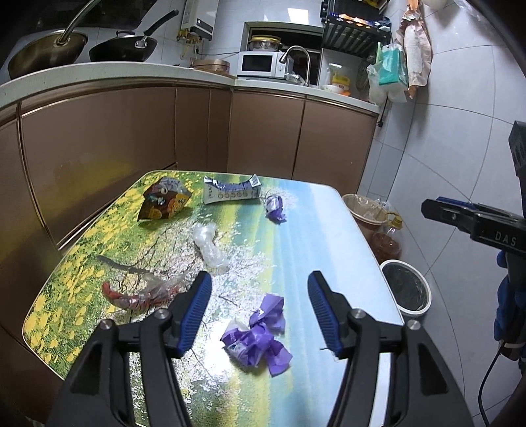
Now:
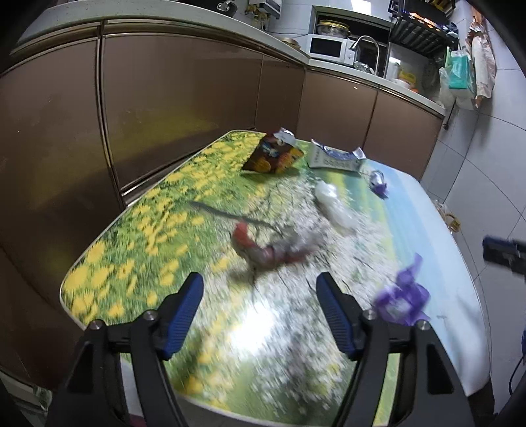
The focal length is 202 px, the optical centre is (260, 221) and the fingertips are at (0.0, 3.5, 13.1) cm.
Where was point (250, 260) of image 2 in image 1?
[122, 307]
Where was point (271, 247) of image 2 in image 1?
[138, 295]
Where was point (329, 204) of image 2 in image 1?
[200, 247]
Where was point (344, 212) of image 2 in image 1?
[211, 253]
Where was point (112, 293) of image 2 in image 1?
[51, 332]
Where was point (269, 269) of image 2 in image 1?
[141, 312]
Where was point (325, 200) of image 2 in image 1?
[197, 243]
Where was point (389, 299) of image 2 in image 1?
[230, 339]
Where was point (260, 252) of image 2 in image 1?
[127, 300]
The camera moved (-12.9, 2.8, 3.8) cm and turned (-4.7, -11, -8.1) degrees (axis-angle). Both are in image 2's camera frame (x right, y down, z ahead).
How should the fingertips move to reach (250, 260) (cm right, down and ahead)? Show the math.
In image 1: (122, 307)
Lens distortion: too large to triangulate
Depth ≈ 17.8 cm
Right of the camera = (x - centre x) · depth / focal length = (250 - 260) · 17.8 / 202 = -0.9 cm
Down from the camera = (y - centre y) · depth / focal length = (260 - 221) · 17.8 / 202 = 3.4 cm
Offset = (right, down, depth) - fingertips = (-0.9, 3.4, 17.8) - (0.0, 3.5, 13.1) = (-0.9, -0.1, 4.7) cm
If I closed now, would that point be between the fingertips? no
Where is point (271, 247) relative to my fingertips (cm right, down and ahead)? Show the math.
In image 1: (138, 295)
Lens distortion: too large to triangulate
Depth ≈ 19.7 cm
Right of the camera = (x - centre x) · depth / focal length = (271 - 260) · 19.7 / 202 = 1.1 cm
Down from the camera = (y - centre y) · depth / focal length = (247 - 221) · 19.7 / 202 = 2.5 cm
Offset = (right, down, depth) - fingertips = (1.1, 2.5, 19.7) - (0.0, 3.5, 13.1) = (1.1, -1.0, 6.6) cm
If I closed now, would that point be between the fingertips? no
